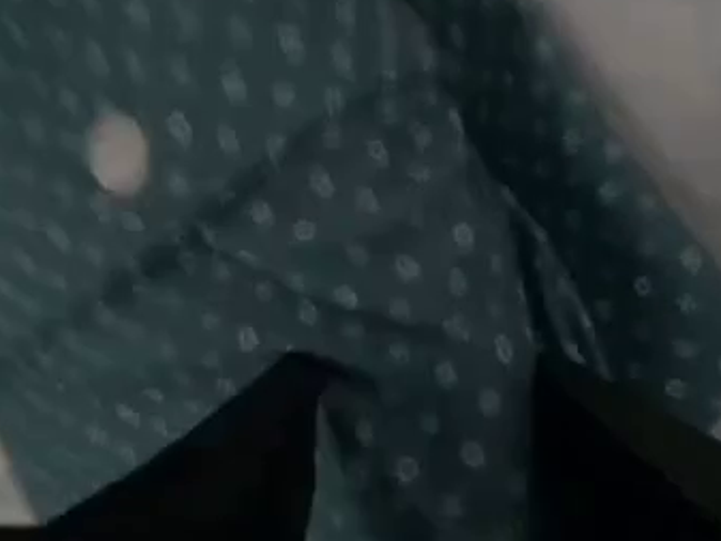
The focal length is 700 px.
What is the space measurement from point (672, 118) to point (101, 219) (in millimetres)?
111

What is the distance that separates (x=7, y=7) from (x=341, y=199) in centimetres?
6.8

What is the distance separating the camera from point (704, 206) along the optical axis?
5.43 inches

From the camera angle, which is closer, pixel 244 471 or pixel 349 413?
pixel 244 471

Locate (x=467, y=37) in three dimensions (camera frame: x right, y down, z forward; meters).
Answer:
(0.022, -0.049, 0.144)

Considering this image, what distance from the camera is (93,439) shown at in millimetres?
130

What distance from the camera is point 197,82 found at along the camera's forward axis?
0.109 meters

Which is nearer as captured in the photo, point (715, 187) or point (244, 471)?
point (244, 471)

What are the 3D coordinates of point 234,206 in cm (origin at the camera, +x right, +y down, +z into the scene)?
(-2.0, -1.0, 10.9)

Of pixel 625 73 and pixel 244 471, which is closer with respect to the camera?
pixel 244 471

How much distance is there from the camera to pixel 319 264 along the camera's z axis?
10.7cm

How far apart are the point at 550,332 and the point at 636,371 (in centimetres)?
2.3

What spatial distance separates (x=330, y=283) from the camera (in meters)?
0.107

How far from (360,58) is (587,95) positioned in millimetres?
56

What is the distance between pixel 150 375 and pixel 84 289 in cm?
1.9

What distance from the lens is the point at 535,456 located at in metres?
0.104

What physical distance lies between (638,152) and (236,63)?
0.277 feet

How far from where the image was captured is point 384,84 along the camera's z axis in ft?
0.348

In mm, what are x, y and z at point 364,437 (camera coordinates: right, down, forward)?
(1, 25, 107)

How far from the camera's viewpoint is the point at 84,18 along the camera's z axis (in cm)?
11.2

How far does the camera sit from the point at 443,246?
10.6 cm
